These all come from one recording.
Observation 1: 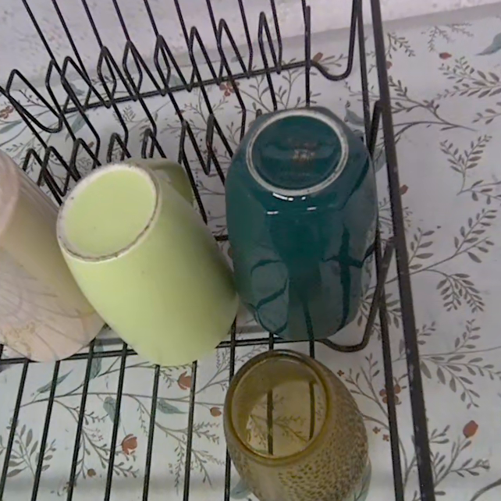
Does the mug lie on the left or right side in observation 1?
Left.
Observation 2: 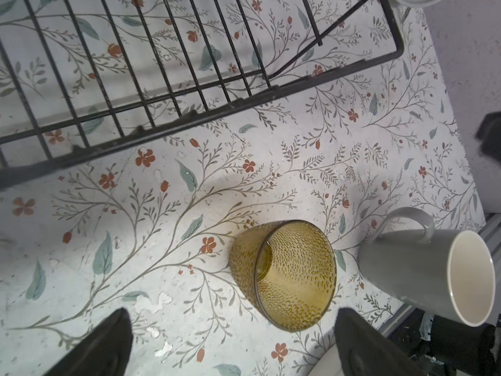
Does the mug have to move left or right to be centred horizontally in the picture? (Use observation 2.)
Left.
